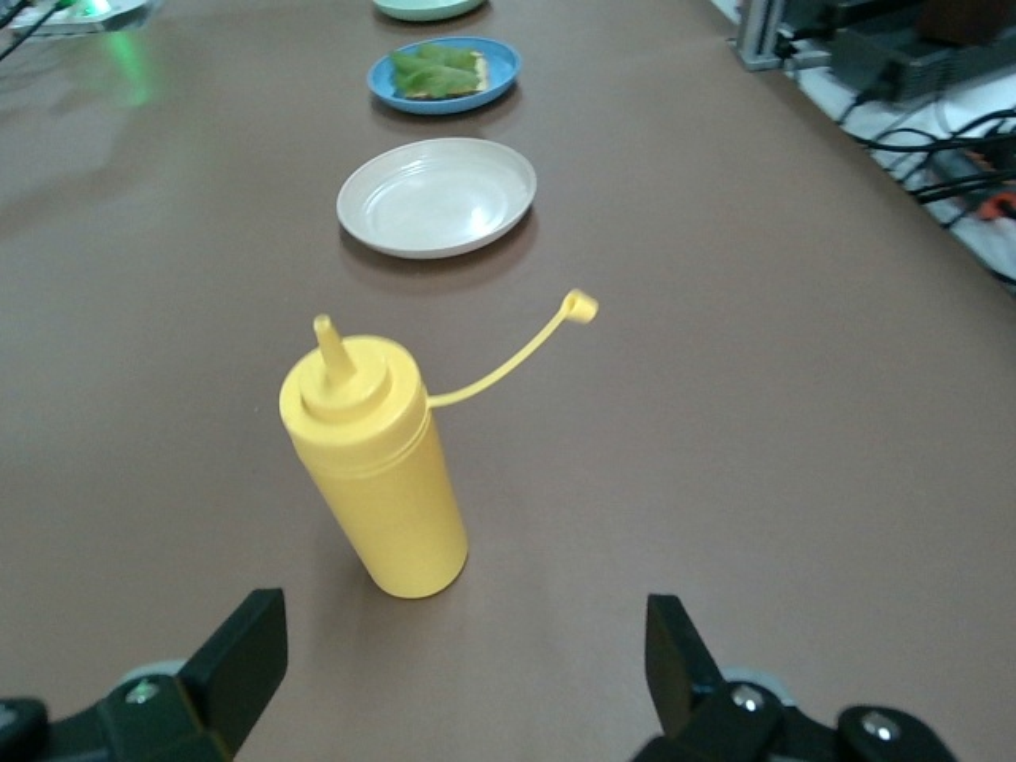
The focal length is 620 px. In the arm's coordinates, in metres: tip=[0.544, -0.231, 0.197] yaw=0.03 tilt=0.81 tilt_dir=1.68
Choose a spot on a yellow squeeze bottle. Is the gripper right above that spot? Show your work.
Yellow squeeze bottle: pixel (354, 404)
Where the gripper would land: (522, 741)
Gap right in the picture ≈ -0.053 m
Gap up in the picture ≈ 0.094 m
Picture right, in the arm's axes = (cos(yaw), sin(yaw)) = (cos(0.03), sin(0.03)) = (1.000, 0.030)
Picture up, in the arm's axes = (-sin(yaw), cos(yaw)) = (-0.030, 1.000)
Move = gap right * picture right + gap up * picture up = -0.053 * (1.000, 0.030) + 0.094 * (-0.030, 1.000) = (-0.056, 0.092) m
Goal = tip + move = (0.544, -0.231) + (-0.056, 0.092) = (0.488, -0.139) m
Distance to move = sqrt((-0.056)^2 + 0.092^2) = 0.108 m
Lined up (within 0.02 m)? 0.108 >= 0.02, so no
